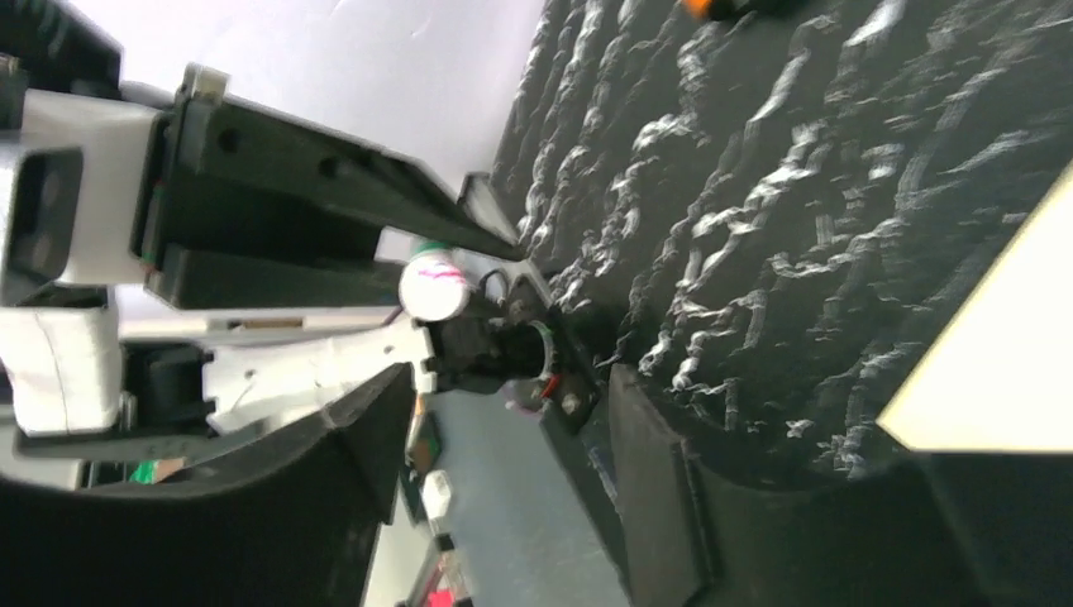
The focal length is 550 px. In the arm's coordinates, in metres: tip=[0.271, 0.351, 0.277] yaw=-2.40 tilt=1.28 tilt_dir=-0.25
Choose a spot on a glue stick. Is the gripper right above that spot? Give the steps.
Glue stick: at (434, 287)
Going straight down, the gripper lands at: (963, 354)
Offset right in the picture ≈ -0.066 m
Offset up in the picture ≈ 0.030 m
Picture right, in the arm's axes = (cos(yaw), sin(yaw)) = (cos(-2.40), sin(-2.40)) = (-0.737, -0.675)
Picture up, in the arm's axes = (-sin(yaw), cos(yaw)) = (0.675, -0.737)
Move = offset right · picture right + offset up · picture up = -0.066 · (-0.737, -0.675) + 0.030 · (0.675, -0.737) = (0.069, 0.022) m
Target = tip + move = (0.271, 0.351) + (0.069, 0.022) = (0.340, 0.373) m
Length of the move = √(0.069² + 0.022²) = 0.072 m
Lined up (within 0.02 m)? 0.072 ≥ 0.02, so no
